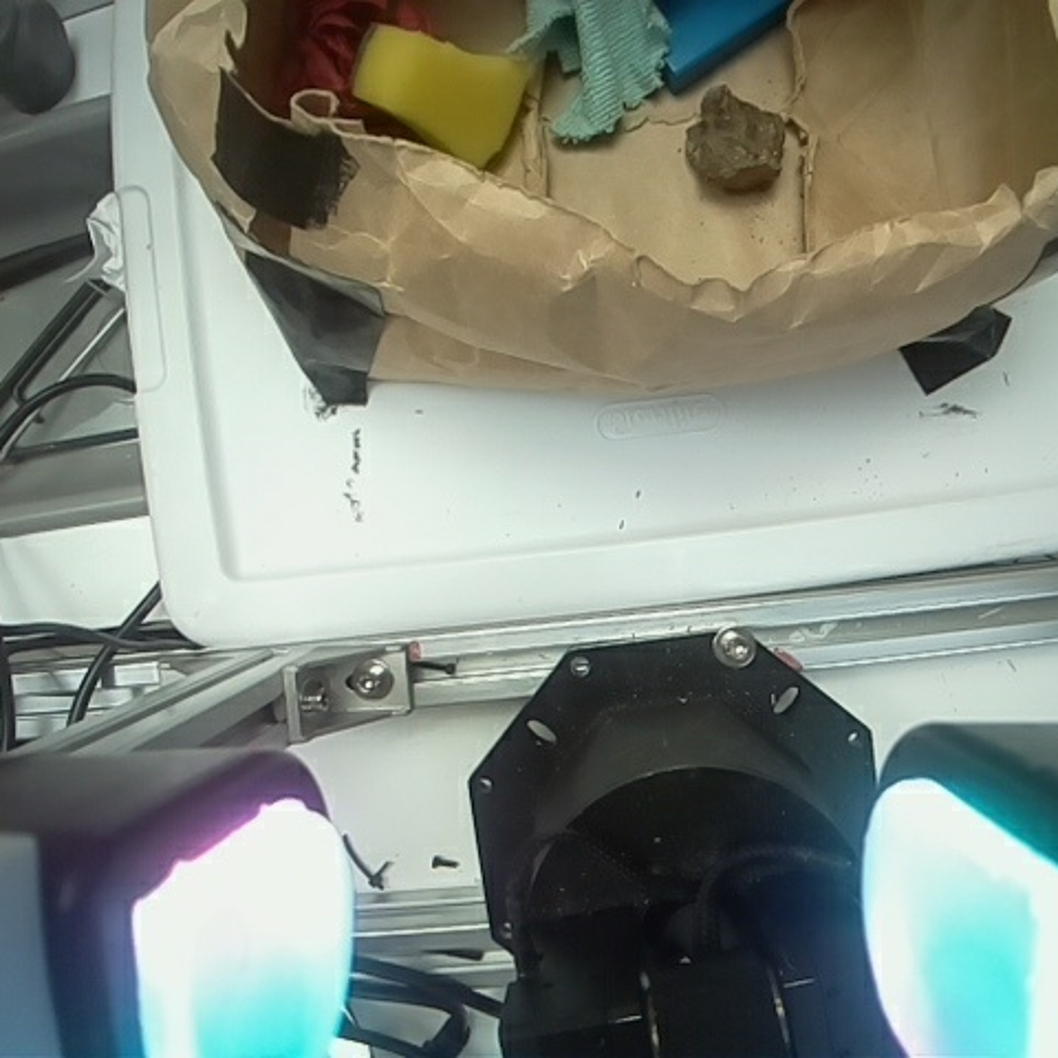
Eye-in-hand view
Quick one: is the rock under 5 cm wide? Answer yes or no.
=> Yes.
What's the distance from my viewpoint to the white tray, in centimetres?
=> 28.9 cm.
